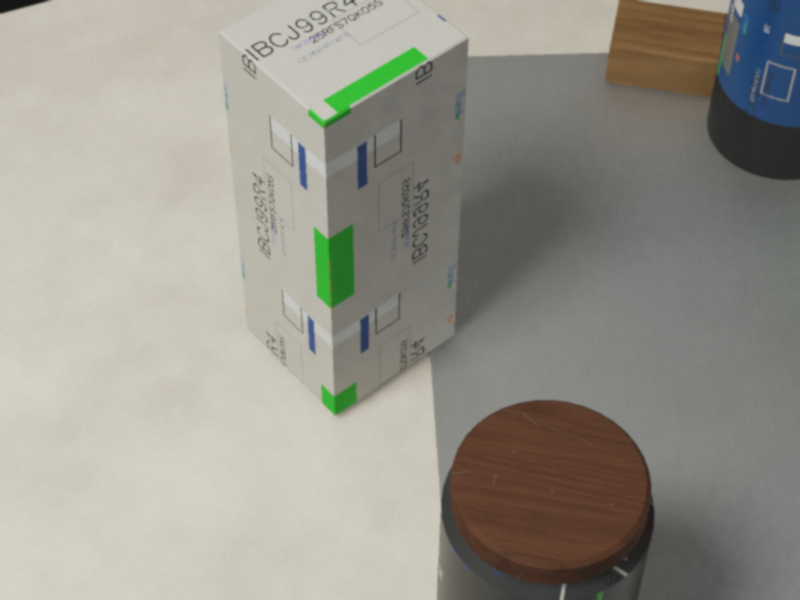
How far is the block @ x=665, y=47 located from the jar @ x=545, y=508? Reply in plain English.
Roughly 0.381 meters.
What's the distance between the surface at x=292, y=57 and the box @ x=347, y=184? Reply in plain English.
I'd say 0.056 meters.
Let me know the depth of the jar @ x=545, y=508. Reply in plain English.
The depth is 0.660 meters.
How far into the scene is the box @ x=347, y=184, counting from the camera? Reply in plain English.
Roughly 0.726 meters.
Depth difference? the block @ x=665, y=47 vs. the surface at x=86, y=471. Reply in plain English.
0.135 meters.
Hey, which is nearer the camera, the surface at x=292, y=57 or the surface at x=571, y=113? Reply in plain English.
Should be the surface at x=292, y=57.
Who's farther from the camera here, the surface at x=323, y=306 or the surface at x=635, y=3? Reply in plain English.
The surface at x=635, y=3 is deeper.
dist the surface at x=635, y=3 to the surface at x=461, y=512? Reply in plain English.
About 0.419 meters.
